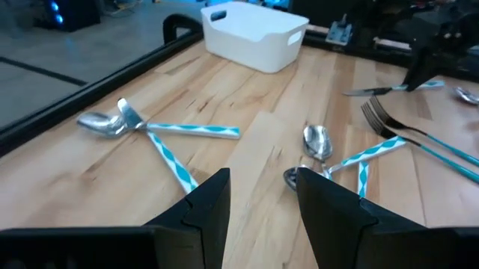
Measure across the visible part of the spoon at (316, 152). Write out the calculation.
Real span: about 3.1 cm
Edges: (306, 152), (331, 152)
Span in pixels = 331 - 306 = 25 px
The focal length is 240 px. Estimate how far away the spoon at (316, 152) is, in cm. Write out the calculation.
Distance = focal length * real span / span in pixels = 240 * 3.1 / 25 = 29.8 cm
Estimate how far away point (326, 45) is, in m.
0.58
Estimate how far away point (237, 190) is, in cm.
25.9
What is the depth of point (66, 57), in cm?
218.0
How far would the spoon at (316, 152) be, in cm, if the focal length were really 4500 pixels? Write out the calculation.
Distance = focal length * real span / span in pixels = 4500 * 3.1 / 25 = 558.0 cm
